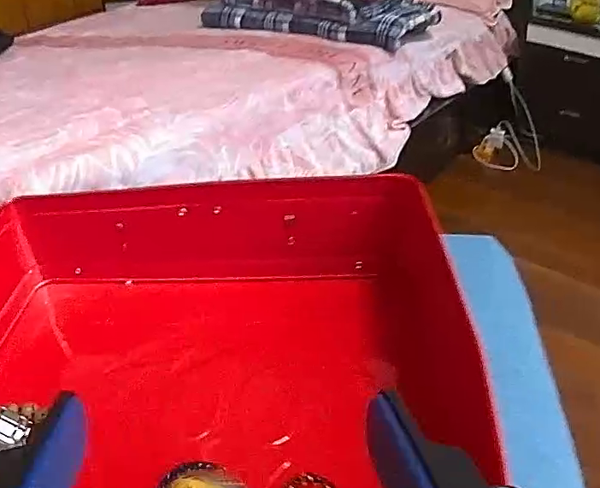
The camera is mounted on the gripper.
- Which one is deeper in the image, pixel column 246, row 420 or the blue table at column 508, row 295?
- the blue table at column 508, row 295
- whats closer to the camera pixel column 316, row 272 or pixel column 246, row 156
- pixel column 316, row 272
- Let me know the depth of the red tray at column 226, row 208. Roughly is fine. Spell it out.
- twenty-nine centimetres
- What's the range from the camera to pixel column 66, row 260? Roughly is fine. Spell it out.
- thirty-one centimetres
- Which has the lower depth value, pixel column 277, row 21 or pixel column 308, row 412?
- pixel column 308, row 412
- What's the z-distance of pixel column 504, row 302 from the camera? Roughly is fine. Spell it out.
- thirty centimetres
